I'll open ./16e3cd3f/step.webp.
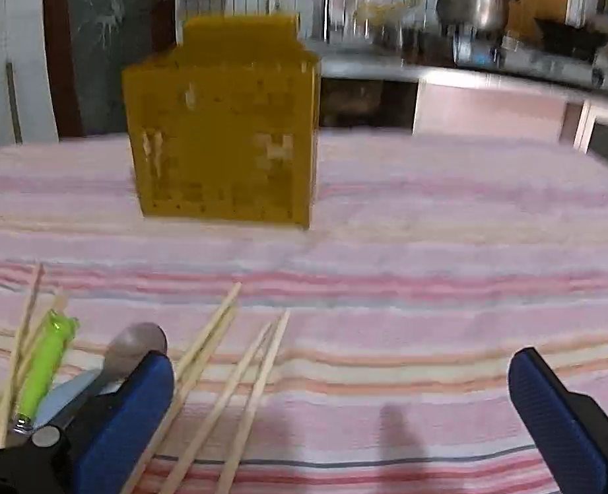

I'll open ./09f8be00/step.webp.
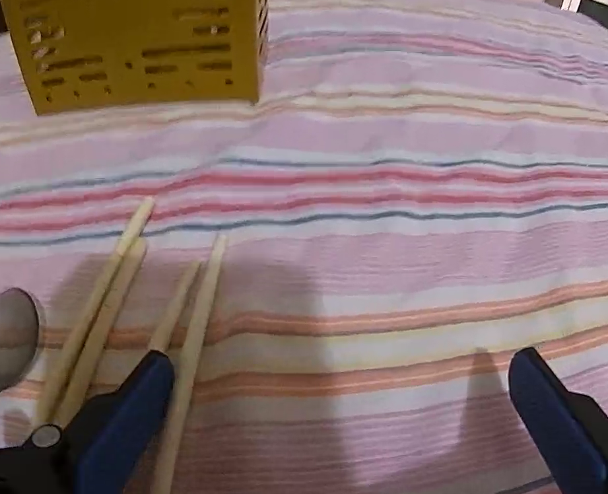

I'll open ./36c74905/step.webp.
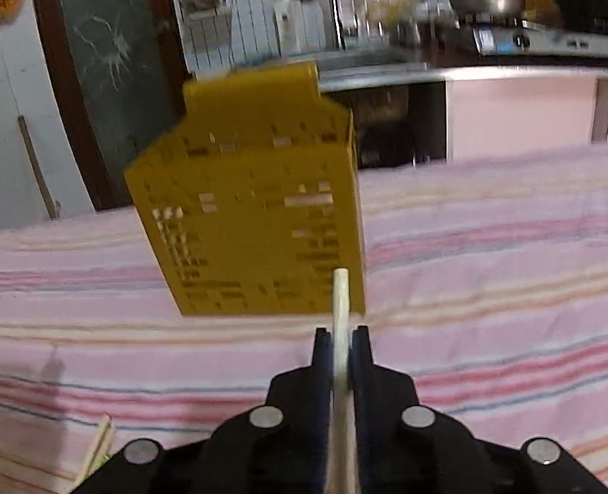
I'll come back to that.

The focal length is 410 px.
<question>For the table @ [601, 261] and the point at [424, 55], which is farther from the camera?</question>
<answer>The point at [424, 55]</answer>
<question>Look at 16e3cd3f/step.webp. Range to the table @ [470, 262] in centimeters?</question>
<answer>~28.4 centimetres</answer>
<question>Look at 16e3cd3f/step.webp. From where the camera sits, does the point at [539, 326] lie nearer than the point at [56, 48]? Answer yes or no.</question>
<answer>Yes</answer>
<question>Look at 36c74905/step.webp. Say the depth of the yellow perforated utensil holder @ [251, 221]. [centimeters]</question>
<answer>~26.0 centimetres</answer>
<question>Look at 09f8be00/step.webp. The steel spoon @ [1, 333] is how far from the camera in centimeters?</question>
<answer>~11.9 centimetres</answer>
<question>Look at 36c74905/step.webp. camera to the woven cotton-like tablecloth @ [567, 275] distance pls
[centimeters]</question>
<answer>~27.0 centimetres</answer>
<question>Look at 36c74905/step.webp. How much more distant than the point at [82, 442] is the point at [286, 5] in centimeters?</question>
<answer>~101.0 centimetres</answer>
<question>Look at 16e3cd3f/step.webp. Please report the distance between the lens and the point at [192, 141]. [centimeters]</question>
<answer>~29.9 centimetres</answer>
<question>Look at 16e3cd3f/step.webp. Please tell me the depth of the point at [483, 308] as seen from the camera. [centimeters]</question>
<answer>~24.4 centimetres</answer>
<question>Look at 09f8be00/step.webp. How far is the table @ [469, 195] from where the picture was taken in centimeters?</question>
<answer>~16.3 centimetres</answer>
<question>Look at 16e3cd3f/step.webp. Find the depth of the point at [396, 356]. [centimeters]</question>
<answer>~21.5 centimetres</answer>
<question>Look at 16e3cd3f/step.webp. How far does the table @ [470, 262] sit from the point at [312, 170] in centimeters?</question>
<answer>~14.0 centimetres</answer>
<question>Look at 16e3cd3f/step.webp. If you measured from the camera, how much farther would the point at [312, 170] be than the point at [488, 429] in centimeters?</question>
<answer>~14.1 centimetres</answer>
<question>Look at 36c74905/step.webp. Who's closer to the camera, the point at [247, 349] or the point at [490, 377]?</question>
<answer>The point at [490, 377]</answer>
